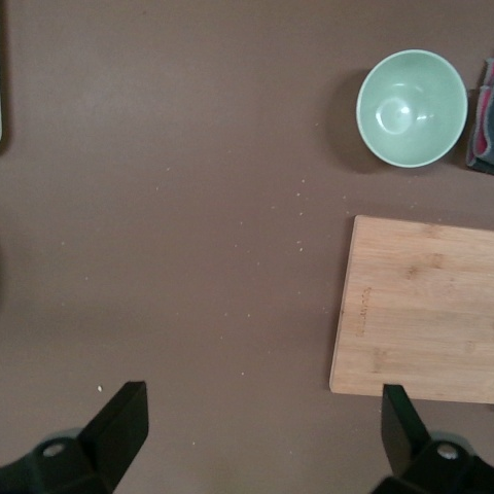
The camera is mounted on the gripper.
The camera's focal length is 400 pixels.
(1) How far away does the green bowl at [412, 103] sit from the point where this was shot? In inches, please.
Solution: Roughly 17.9 in from the viewpoint.
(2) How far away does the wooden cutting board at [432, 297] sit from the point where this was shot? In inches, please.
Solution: Roughly 20.0 in from the viewpoint.
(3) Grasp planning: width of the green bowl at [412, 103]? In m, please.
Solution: Approximately 0.119 m.
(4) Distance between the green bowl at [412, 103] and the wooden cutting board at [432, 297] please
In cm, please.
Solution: It comes to 24.0 cm.
